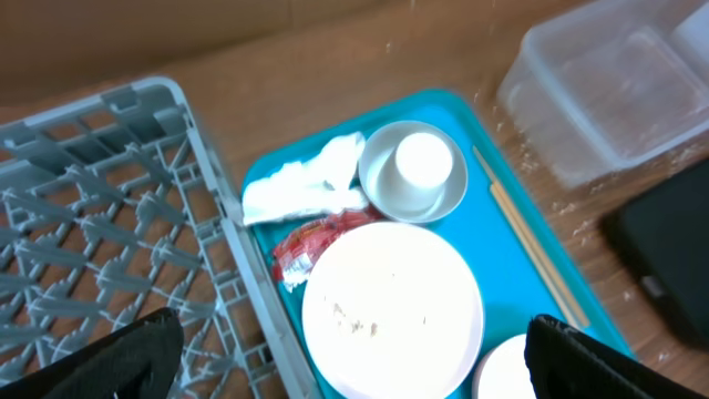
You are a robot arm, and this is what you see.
Using camera axes x right, y down, z forward, what displacement in inches would take the gripper's fingertips to the white cup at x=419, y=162?

(2.5, -2.8, 10.1)

